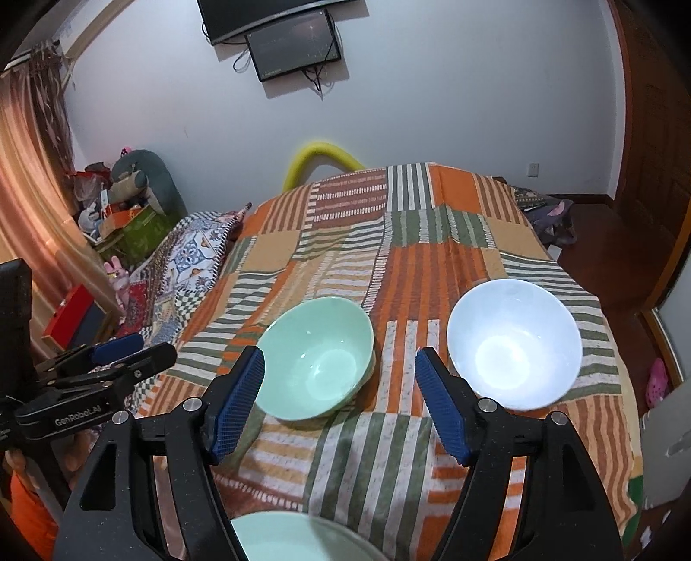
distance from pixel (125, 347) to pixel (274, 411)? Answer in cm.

roughly 15.4 cm

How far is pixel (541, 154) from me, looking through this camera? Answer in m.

Its depth is about 1.105 m.

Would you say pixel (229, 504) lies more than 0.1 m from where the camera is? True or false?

True.

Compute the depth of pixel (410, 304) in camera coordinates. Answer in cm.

Approximately 31.8 cm.

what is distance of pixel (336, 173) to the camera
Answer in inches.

Around 52.4 in.

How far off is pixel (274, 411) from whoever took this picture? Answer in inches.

9.0 in or so.

